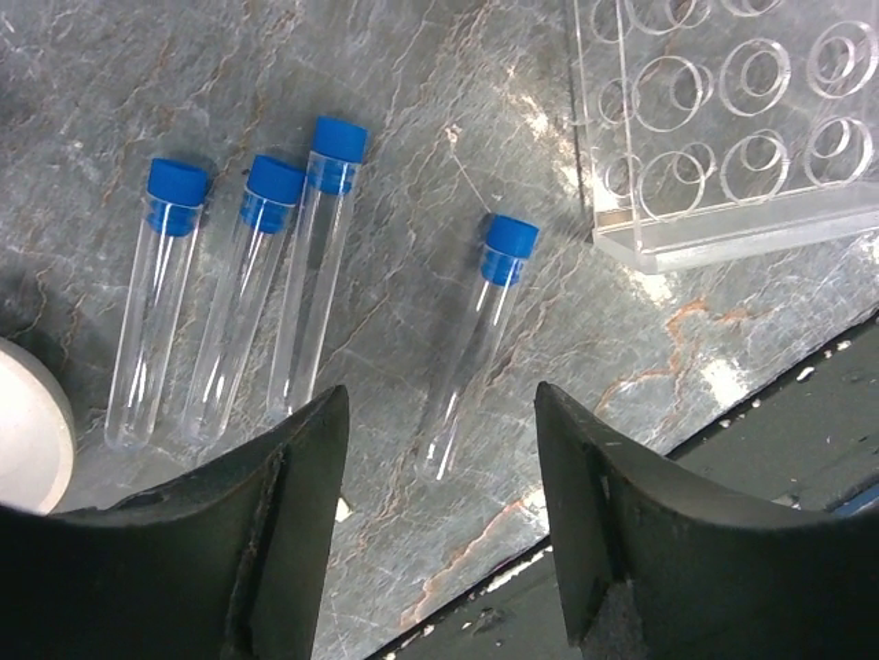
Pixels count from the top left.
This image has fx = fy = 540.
The side offset from the fingertips to the lone tube at pixel [481, 337] works out to 1.2 cm to the right.
Depth-wise, along the approach, the lone tube at pixel [481, 337] lies in front of the fingers by 2.0 cm.
